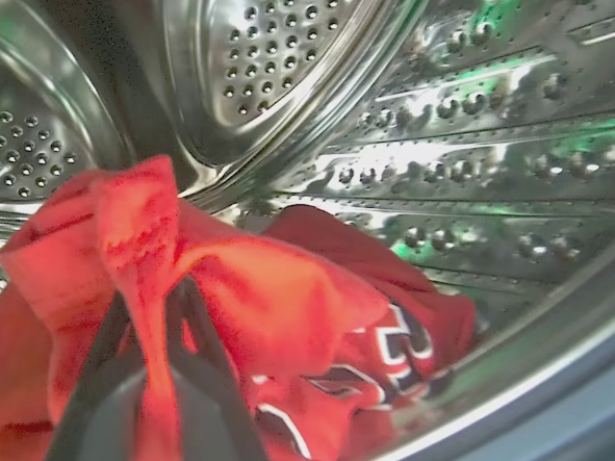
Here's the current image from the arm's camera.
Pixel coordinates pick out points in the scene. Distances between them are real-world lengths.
Could you work out the distance between pixel <587, 293> and pixel <570, 423>? Tell me briefly. roughly 2.2 in
Check which of pixel <516, 350> and pixel <563, 430> is farther from the camera. Tell me briefly. Farther: pixel <516, 350>
Check whether the distance from the camera to pixel <594, 348> exceeds 17 in. True or false? False.
Tell me the distance from the camera to pixel <432, 391>. Tell me briefly. 9.3 in, roughly.
Depth estimate for pixel <587, 293>, please. Tell me briefly. 9.1 in, roughly.
Give me the depth of pixel <570, 423>. Tell me briefly. Looks like 7.9 in.
